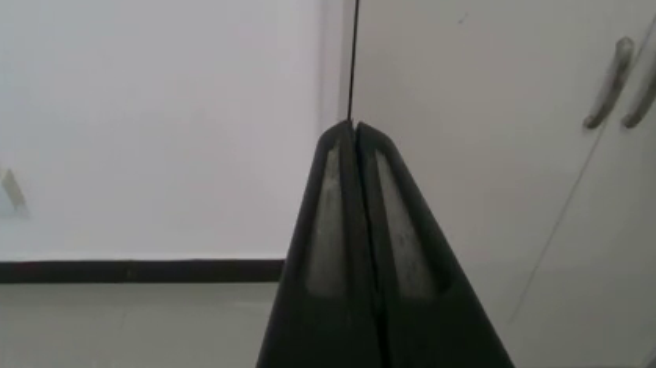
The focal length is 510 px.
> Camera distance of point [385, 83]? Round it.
~0.38 m
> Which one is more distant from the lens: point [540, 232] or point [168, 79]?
point [168, 79]
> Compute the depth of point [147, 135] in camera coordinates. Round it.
~0.71 m
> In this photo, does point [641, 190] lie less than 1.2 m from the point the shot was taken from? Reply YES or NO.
YES
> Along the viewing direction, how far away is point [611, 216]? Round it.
~0.52 m
